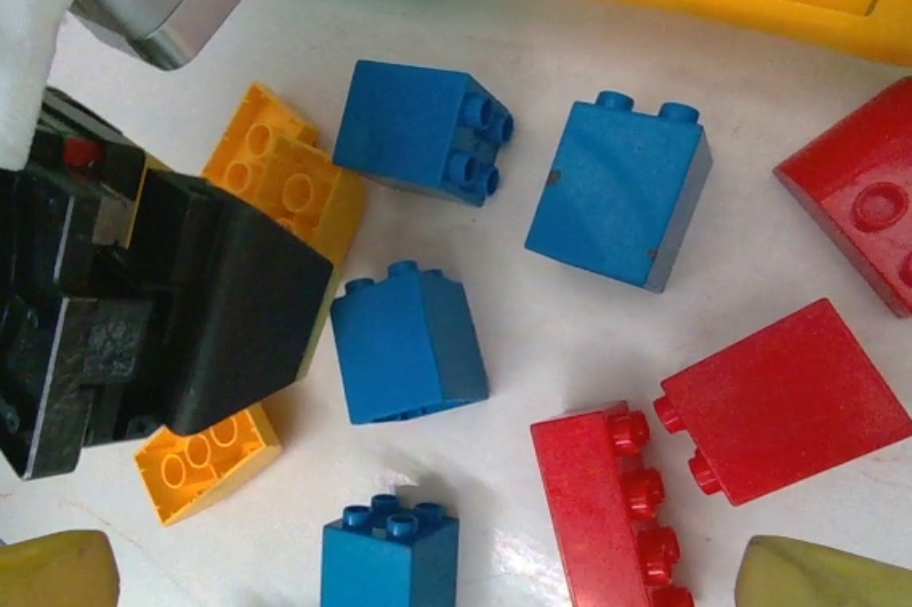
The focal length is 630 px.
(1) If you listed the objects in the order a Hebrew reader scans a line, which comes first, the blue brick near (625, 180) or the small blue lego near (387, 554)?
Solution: the blue brick
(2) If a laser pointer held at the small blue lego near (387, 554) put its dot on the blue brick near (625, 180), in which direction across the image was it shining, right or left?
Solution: right
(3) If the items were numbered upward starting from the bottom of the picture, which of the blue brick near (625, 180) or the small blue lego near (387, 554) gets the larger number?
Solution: the blue brick
